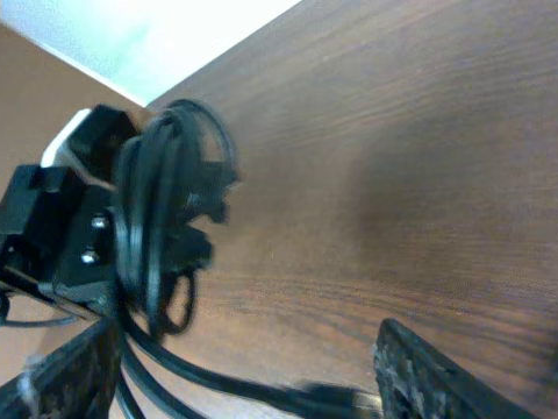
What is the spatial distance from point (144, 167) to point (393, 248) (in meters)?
0.17

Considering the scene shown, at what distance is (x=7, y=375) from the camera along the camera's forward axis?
751 millimetres

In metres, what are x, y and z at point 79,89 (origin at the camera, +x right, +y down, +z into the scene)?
(-0.482, -0.291, 0.868)

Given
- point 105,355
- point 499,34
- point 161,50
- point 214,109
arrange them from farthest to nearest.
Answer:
point 161,50, point 214,109, point 499,34, point 105,355

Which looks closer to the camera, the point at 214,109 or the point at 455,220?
the point at 455,220

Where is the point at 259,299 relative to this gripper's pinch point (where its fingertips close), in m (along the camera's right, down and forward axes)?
(-0.009, 0.045, 0.238)

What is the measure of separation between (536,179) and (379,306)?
4.44 inches

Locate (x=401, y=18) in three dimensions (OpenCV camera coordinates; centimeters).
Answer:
(11.1, -17.4, 35.2)

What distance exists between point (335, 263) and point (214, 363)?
152 mm

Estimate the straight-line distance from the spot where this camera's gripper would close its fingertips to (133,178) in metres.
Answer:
0.10

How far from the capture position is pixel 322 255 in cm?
30.2

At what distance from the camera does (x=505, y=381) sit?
0.19m

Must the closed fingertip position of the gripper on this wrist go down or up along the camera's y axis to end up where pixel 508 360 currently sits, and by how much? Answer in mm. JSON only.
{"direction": "down", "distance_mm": 37}

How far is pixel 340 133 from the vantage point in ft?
1.14

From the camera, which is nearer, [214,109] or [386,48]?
[386,48]

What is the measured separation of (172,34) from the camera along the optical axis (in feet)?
2.21

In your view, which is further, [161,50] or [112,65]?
[112,65]

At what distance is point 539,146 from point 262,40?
0.45 meters

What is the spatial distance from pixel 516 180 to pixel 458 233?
41 mm

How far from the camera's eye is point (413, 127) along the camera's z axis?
29.0cm

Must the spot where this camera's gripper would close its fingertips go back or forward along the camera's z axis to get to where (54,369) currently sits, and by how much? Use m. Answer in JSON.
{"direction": "back", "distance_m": 0.030}

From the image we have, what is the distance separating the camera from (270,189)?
39.0 centimetres

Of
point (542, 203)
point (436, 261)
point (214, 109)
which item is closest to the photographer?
point (542, 203)

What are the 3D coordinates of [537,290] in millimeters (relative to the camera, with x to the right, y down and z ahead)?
(124, 39, 192)

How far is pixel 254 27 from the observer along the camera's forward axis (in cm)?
60.1

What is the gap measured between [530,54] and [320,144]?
0.17 m

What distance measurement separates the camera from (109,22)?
687 mm
